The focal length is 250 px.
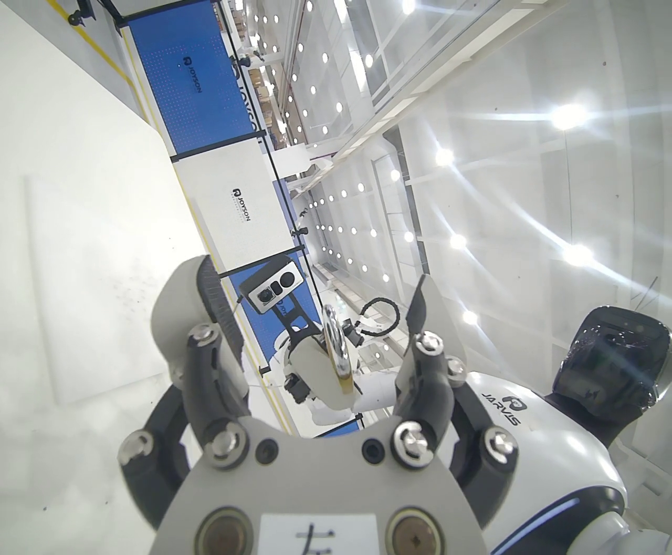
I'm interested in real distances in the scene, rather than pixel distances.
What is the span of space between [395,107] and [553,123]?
2.403 meters

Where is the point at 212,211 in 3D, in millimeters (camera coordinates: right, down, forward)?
(-983, -571, 2130)

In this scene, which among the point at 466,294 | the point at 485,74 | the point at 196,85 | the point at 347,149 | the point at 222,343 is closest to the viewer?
the point at 222,343

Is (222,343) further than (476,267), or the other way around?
(476,267)

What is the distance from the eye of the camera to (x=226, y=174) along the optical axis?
2081 millimetres

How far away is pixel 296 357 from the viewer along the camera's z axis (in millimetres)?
249

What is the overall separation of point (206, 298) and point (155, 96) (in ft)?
8.879

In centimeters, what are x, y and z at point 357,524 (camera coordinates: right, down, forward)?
(0.7, 5.6, 5.4)

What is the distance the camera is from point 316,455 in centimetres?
6.6

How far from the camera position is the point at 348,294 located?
8271 millimetres

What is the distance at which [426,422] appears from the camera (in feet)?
0.243

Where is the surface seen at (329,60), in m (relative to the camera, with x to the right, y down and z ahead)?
(0.058, -4.956, 5.504)

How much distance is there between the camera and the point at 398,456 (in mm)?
65

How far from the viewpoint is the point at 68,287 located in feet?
0.733

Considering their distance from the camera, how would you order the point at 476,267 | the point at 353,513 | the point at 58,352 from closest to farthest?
the point at 353,513 → the point at 58,352 → the point at 476,267

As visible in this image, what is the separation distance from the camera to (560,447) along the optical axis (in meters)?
0.297

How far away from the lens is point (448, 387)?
0.085m

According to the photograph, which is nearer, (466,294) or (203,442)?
(203,442)

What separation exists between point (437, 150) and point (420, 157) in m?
0.431

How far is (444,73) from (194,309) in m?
4.622

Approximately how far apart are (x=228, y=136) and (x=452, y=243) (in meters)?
4.125

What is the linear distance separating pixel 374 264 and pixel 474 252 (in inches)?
132.82

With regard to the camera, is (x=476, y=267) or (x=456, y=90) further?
(x=476, y=267)
